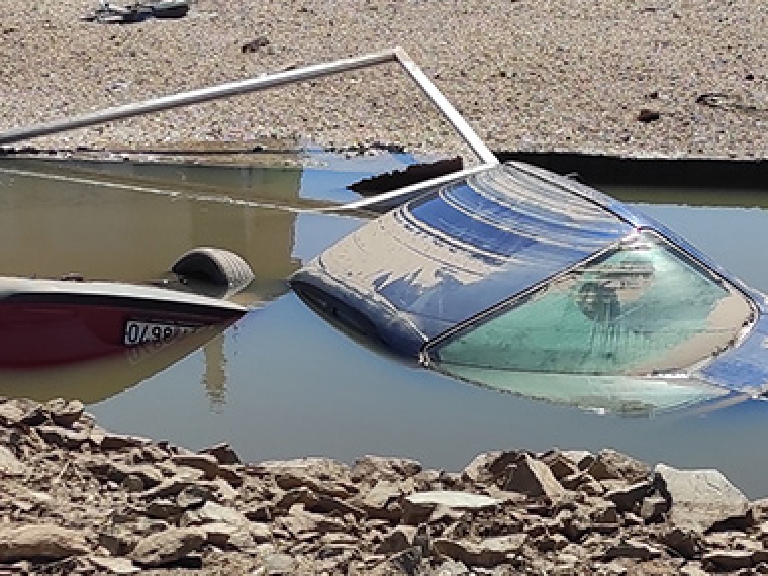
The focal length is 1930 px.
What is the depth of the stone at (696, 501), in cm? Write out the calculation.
Edge pixels: (664, 505), (752, 505)
Physical span ≈ 29.6 cm
Span in pixels = 752 - 664 = 88 px
Distance from the camera = focal length * physical span / span in pixels = 1930 * 29.6 / 88 = 649.2 cm
